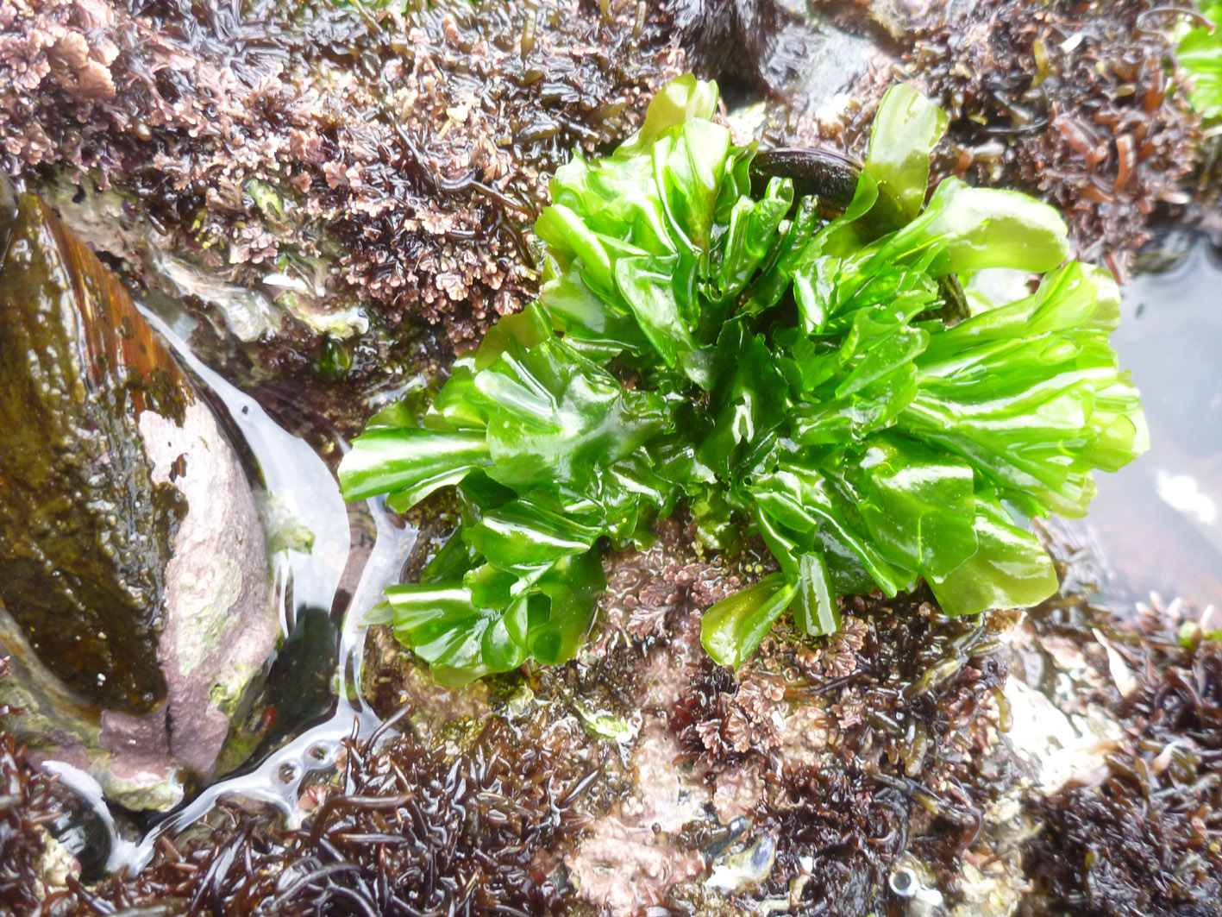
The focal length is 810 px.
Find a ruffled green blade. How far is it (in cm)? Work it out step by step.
Position in the image: (761, 395)
Edges: (346, 493), (1116, 310)
Apparent span = √((1116 - 346)² + (493 - 310)²) = 791 px
Real span ≈ 19.1 cm
Depth = focal length × real span / apparent span = 810 × 19.1 / 791 = 19.6 cm
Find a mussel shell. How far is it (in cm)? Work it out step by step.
Position in the image: (808, 173)
Edges: (752, 163), (855, 182)
Apparent span = √((855 - 752)² + (182 - 163)²) = 105 px
Real span ≈ 2.7 cm
Depth = focal length × real span / apparent span = 810 × 2.7 / 105 = 20.8 cm
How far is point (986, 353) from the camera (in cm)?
19.3
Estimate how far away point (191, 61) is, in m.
0.207
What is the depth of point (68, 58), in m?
0.193
